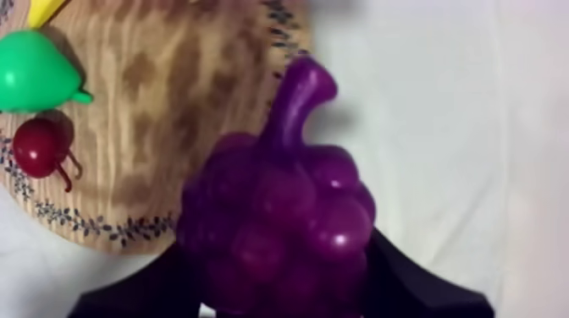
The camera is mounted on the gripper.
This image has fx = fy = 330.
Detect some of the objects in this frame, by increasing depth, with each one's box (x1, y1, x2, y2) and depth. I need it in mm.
green toy pear: [0, 30, 92, 112], 169 mm
red toy cherry: [13, 118, 72, 192], 187 mm
round wooden board: [0, 0, 310, 254], 237 mm

